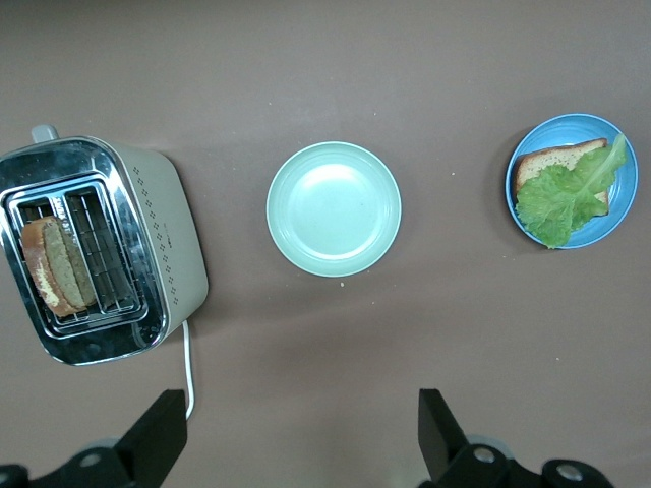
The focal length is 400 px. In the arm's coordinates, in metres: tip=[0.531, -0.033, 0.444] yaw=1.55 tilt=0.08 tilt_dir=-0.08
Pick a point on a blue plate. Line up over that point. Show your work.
Blue plate: pixel (333, 198)
Going straight down, the gripper lands at: (323, 239)
Error right in the picture ≈ 0.016 m
Error up in the picture ≈ 0.061 m
Picture right, in the arm's axes = (cos(yaw), sin(yaw)) = (cos(1.55), sin(1.55)) = (0.021, 1.000)
Picture up, in the arm's axes = (-sin(yaw), cos(yaw)) = (-1.000, 0.021)
Move = error right × picture right + error up × picture up = 0.016 × (0.021, 1.000) + 0.061 × (-1.000, 0.021) = (-0.061, 0.017) m
Goal = tip + move = (0.531, -0.033) + (-0.061, 0.017) = (0.470, -0.016) m
Length of the move = √((-0.061)² + 0.017²) = 0.063 m
Lined up before the move (within 0.02 m)? 0.063 ≥ 0.02, so no
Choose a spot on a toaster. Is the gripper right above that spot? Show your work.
Toaster: pixel (116, 195)
Going straight down, the gripper lands at: (323, 239)
Error right in the picture ≈ -0.216 m
Error up in the picture ≈ 0.078 m
Picture right, in the arm's axes = (cos(yaw), sin(yaw)) = (cos(1.55), sin(1.55)) = (0.021, 1.000)
Picture up, in the arm's axes = (-sin(yaw), cos(yaw)) = (-1.000, 0.021)
Move = error right × picture right + error up × picture up = -0.216 × (0.021, 1.000) + 0.078 × (-1.000, 0.021) = (-0.083, -0.214) m
Goal = tip + move = (0.531, -0.033) + (-0.083, -0.214) = (0.448, -0.247) m
Length of the move = √((-0.083)² + (-0.214)²) = 0.230 m
Lined up (within 0.02 m)? 0.230 ≥ 0.02, so no
